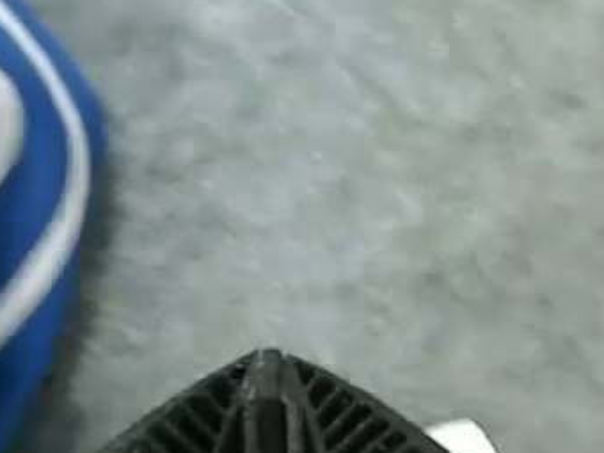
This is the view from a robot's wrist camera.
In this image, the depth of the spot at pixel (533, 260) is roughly 16.4cm.
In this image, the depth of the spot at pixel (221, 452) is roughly 10.3cm.
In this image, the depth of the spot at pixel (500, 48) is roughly 15.7cm.
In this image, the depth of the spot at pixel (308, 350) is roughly 16.0cm.
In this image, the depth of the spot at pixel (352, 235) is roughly 15.8cm.
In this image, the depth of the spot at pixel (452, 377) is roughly 16.5cm.
